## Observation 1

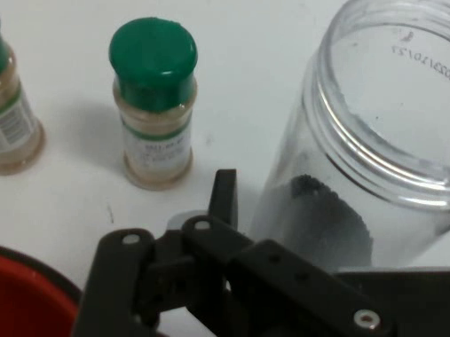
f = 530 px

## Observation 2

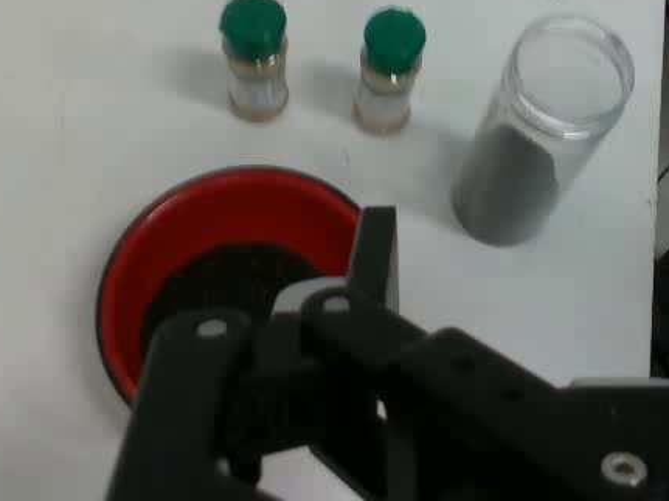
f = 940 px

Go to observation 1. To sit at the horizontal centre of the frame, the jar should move right.
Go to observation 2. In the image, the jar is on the right.
